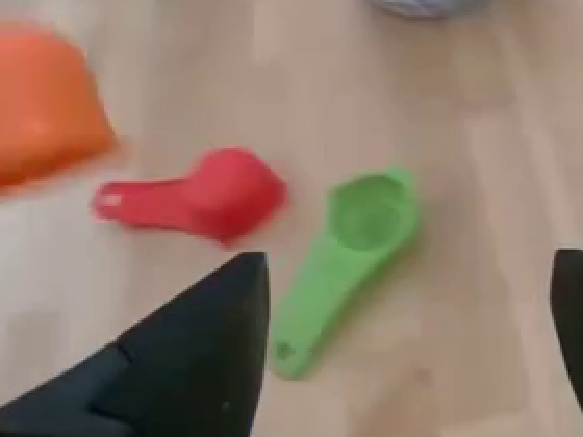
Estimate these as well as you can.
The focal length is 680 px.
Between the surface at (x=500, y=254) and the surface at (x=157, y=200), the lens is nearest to the surface at (x=500, y=254).
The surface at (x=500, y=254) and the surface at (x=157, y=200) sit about 0.236 metres from each other.
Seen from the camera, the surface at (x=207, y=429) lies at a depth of 0.077 metres.
